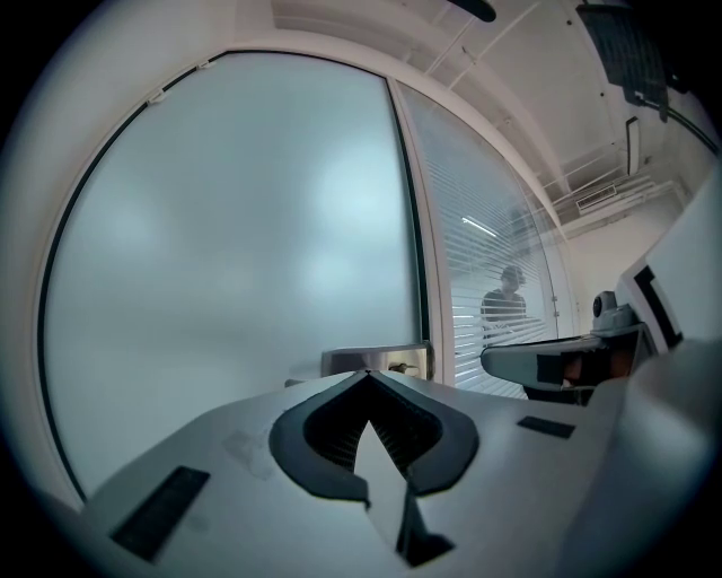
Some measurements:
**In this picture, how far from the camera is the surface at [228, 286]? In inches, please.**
8.0 inches.

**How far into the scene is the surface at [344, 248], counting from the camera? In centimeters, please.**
28.2 centimeters.

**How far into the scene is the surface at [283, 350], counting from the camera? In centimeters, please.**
21.5 centimeters.

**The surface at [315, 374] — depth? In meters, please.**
0.223 meters.

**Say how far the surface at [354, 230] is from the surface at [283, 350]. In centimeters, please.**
22.7 centimeters.

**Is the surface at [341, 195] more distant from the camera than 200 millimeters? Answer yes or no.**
Yes.

